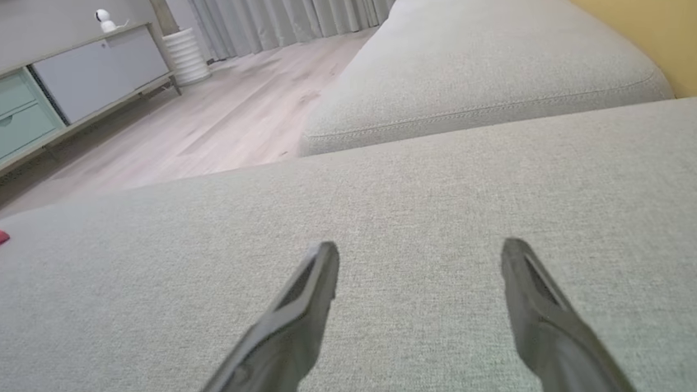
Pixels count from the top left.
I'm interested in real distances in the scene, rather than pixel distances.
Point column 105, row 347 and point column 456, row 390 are 21.0 cm apart.
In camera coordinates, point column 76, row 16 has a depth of 279.8 cm.
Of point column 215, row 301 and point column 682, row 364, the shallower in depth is point column 682, row 364.
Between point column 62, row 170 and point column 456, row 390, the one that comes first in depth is point column 456, row 390.
